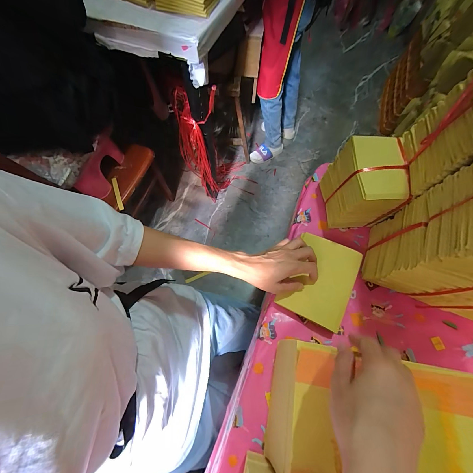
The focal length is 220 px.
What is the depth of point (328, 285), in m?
0.411
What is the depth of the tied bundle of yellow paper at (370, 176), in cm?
43.2
